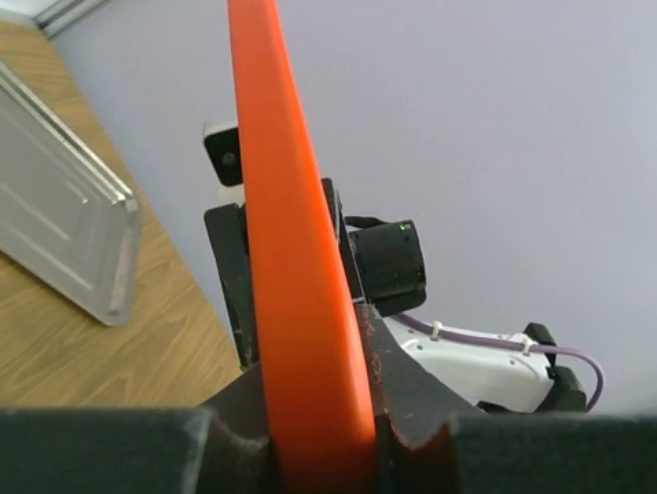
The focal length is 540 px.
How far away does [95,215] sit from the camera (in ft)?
2.23

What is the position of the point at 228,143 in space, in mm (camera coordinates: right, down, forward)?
(-63, -66, 345)

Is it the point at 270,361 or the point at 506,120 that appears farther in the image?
the point at 506,120

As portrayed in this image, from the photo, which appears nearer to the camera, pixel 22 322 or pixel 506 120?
pixel 22 322

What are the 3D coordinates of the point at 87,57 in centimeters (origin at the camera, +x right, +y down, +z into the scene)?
(-37.5, -29.5, 84.5)

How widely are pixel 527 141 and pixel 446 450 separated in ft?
2.79

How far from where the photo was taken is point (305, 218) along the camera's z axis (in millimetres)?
82

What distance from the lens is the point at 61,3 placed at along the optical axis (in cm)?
80.7

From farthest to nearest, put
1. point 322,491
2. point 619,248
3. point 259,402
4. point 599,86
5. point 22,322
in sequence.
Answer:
point 619,248, point 599,86, point 22,322, point 259,402, point 322,491

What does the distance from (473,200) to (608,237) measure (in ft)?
0.73

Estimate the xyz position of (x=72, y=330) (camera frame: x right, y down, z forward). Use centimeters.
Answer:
(-26.2, 8.6, 55.4)

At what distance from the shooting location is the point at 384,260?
15.70 inches

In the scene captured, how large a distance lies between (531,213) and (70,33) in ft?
2.52

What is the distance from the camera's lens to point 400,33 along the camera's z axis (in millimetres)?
791

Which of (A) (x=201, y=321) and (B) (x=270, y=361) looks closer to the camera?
(B) (x=270, y=361)

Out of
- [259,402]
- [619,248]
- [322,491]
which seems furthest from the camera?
[619,248]

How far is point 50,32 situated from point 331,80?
435mm

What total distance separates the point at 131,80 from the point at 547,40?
0.63 metres

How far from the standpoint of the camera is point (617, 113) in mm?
786

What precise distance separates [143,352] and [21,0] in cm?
51.6

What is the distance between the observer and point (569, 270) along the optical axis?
855 mm

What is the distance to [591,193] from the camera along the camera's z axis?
2.690ft

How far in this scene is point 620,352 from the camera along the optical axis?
0.89 metres
